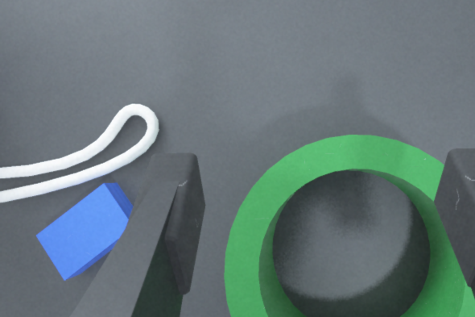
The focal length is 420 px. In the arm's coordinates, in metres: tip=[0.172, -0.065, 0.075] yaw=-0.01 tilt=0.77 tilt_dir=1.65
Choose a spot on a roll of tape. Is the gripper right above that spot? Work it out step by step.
Roll of tape: pixel (255, 262)
Spot straight below the gripper: (320, 177)
Gap right in the image ≈ -0.026 m
Gap up in the image ≈ -0.031 m
Image right, in the arm's axes = (cos(yaw), sin(yaw)) = (cos(-0.01), sin(-0.01)) = (1.000, -0.010)
Image up, in the arm's axes = (-sin(yaw), cos(yaw)) = (0.010, 1.000)
Move = gap right * image right + gap up * image up = -0.026 * (1.000, -0.010) + (-0.031) * (0.010, 1.000) = (-0.026, -0.031) m
Target = tip + move = (0.172, -0.065) + (-0.026, -0.031) = (0.146, -0.096) m
Length of the move = sqrt((-0.026)^2 + (-0.031)^2) = 0.040 m
Lined up (within 0.02 m)? 0.040 >= 0.02, so no
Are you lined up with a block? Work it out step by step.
Block: pixel (87, 230)
Spot straight below the gripper: (320, 177)
Gap right in the image ≈ -0.111 m
Gap up in the image ≈ -0.023 m
Image right, in the arm's axes = (cos(yaw), sin(yaw)) = (cos(-0.01), sin(-0.01)) = (1.000, -0.010)
Image up, in the arm's axes = (-sin(yaw), cos(yaw)) = (0.010, 1.000)
Move = gap right * image right + gap up * image up = -0.111 * (1.000, -0.010) + (-0.023) * (0.010, 1.000) = (-0.111, -0.022) m
Target = tip + move = (0.172, -0.065) + (-0.111, -0.022) = (0.061, -0.087) m
Length of the move = sqrt((-0.111)^2 + (-0.022)^2) = 0.113 m
Lined up (within 0.02 m)? 0.113 >= 0.02, so no
